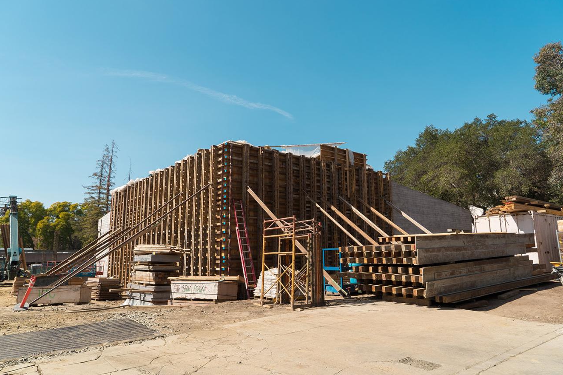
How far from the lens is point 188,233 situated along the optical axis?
1847 centimetres

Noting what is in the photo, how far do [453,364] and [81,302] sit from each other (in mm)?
13827

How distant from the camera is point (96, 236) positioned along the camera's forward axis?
4712 cm

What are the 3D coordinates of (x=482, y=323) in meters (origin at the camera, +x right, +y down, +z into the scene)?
(4.82, 3.26, 8.76)

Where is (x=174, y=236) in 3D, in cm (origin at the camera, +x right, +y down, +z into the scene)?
(-572, 259, 1948)

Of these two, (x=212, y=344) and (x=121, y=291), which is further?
(x=121, y=291)

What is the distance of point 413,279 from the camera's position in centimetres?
1082

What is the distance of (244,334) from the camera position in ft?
25.1

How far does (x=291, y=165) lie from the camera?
18653 mm

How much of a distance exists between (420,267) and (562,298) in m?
4.73

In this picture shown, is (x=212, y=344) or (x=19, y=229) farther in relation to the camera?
(x=19, y=229)

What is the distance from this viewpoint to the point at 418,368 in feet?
17.3

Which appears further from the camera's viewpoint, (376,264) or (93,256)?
(93,256)

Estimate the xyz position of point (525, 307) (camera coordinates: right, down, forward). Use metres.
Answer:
(7.18, 3.53, 10.74)

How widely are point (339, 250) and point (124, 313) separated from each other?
7.52 metres

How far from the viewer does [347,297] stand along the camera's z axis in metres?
14.1

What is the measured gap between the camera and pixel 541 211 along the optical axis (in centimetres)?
1986

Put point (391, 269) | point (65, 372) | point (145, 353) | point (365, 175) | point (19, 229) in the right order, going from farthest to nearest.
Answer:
point (19, 229) > point (365, 175) > point (391, 269) > point (145, 353) > point (65, 372)

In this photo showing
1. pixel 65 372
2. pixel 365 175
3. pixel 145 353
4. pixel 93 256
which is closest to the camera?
pixel 65 372

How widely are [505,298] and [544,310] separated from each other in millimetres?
1989

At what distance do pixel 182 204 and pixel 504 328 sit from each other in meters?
13.2

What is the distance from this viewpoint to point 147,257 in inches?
612

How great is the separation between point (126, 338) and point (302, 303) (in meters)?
6.10
